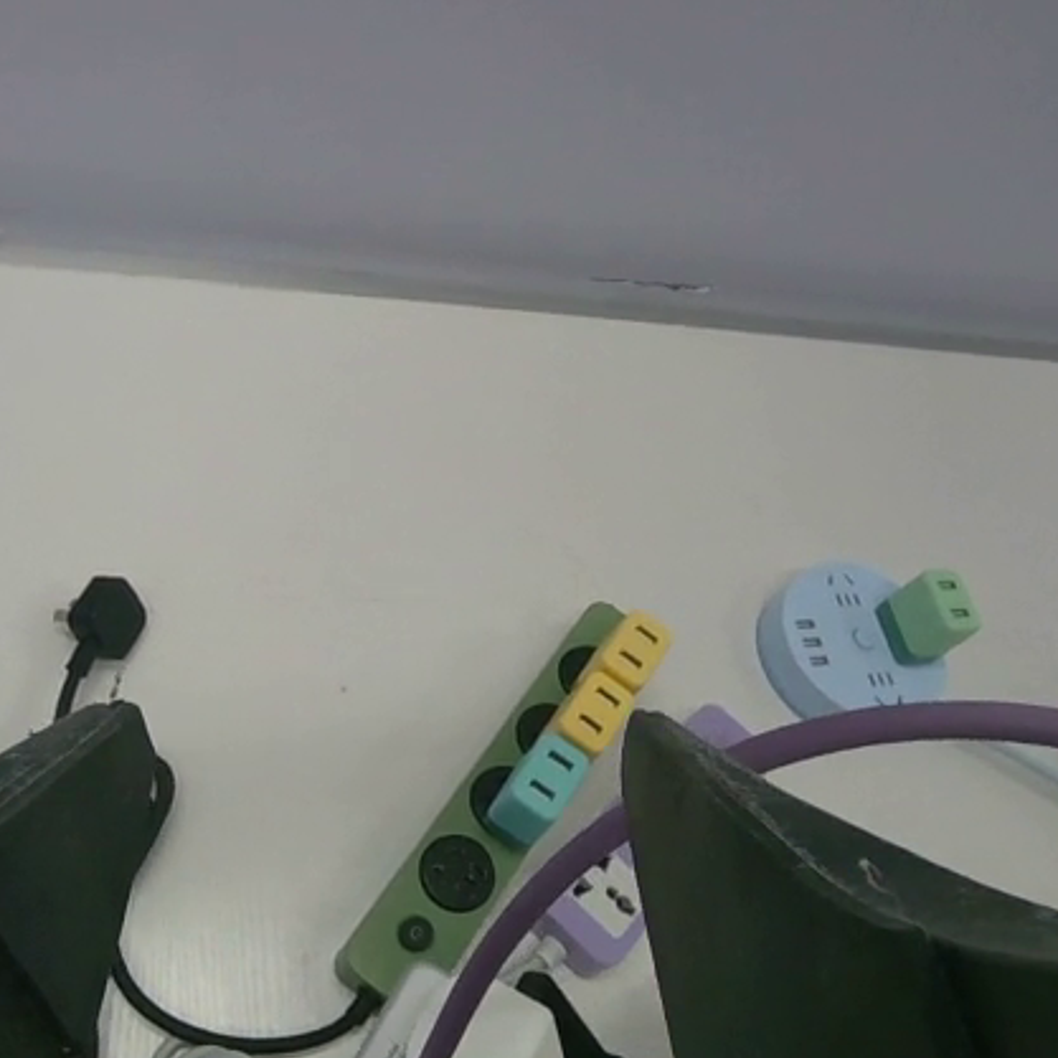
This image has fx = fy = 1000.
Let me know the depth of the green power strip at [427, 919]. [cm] It's roughly 45.4 centimeters from the lens.
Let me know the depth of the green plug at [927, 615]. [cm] It's roughly 56.1 centimeters from the lens.
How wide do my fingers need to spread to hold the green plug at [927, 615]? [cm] Around 5.0 centimeters across.
